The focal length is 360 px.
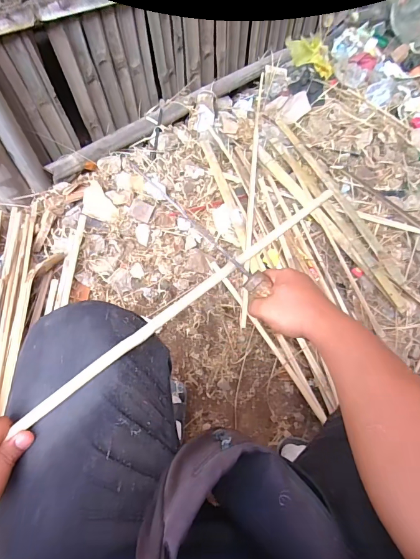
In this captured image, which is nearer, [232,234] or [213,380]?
[213,380]

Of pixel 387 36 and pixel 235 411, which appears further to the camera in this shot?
pixel 387 36

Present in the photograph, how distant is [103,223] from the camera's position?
2.813 feet

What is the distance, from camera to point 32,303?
0.771 m

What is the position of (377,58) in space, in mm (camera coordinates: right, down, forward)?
(547, -725, 1174)

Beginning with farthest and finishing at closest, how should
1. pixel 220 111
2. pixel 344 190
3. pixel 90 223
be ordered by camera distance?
pixel 220 111 > pixel 344 190 > pixel 90 223

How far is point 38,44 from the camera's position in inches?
28.95

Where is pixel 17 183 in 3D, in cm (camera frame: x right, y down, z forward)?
(-45.0, -22.5, 83.7)

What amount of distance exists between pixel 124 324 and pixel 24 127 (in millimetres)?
647

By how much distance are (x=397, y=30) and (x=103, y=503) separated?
1505 mm

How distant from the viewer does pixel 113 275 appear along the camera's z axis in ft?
2.747

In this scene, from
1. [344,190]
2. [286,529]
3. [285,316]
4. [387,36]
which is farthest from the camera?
[387,36]

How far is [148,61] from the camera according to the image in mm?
896

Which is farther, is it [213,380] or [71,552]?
[213,380]

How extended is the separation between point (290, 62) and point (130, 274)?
0.884 metres

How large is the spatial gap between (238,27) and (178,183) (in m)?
0.494

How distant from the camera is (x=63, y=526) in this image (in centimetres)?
31.9

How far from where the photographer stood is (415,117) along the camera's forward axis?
1.033 metres

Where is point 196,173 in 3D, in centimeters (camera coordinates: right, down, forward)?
(-3.6, -28.2, 95.9)

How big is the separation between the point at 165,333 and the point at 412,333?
552mm

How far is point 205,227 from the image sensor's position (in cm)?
90.7

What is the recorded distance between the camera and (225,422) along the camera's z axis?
73.9cm

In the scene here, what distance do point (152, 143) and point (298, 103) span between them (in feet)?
1.508
